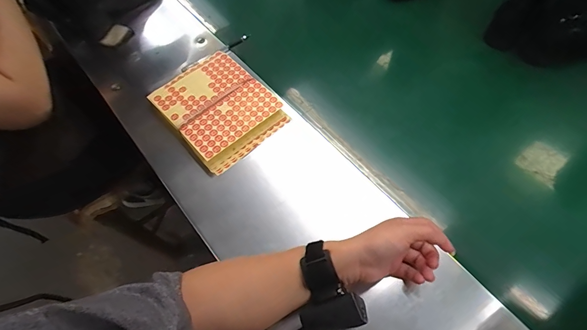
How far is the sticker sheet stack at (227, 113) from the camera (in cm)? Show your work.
Endpoints: (189, 68), (254, 149)
Physical span ~ 17.5 cm
Apparent span = sqrt((254 - 189)**2 + (149 - 68)**2) = 104 px
Focal length ~ 330 px
Distance = focal length * physical span / apparent span = 330 * 17.5 / 104 = 55.5 cm
